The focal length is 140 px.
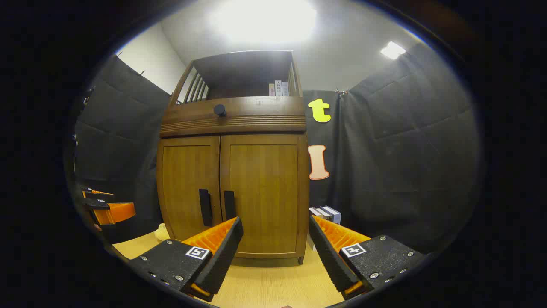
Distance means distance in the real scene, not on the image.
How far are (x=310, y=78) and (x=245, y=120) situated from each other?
1.428 m

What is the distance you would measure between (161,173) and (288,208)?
0.490 meters

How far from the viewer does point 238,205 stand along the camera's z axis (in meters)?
0.395

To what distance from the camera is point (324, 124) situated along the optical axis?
127.4cm

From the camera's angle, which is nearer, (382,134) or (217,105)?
(217,105)

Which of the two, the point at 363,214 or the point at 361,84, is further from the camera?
the point at 361,84

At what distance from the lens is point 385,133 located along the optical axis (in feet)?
1.832

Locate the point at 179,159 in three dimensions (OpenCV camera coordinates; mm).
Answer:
(-339, 8, 401)

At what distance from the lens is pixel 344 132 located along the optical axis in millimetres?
992

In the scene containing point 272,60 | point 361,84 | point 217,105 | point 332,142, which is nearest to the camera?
point 217,105

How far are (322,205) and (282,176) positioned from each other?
88.7 centimetres

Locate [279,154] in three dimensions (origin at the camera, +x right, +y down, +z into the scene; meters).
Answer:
(0.014, -0.011, 0.416)

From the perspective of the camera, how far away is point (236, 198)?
397mm

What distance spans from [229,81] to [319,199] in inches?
50.23

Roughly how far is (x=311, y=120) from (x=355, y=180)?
80.8 cm

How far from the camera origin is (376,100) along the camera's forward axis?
62.0 cm

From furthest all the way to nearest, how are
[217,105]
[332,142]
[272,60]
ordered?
[332,142] > [272,60] > [217,105]

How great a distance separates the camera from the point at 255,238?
38.8 centimetres

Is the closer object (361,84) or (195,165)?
(195,165)

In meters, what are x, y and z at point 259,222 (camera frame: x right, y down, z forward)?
(-0.048, 0.236, 0.393)

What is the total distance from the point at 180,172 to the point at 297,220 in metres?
0.441

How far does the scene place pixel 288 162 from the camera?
16.33 inches

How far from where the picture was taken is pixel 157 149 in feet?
1.292
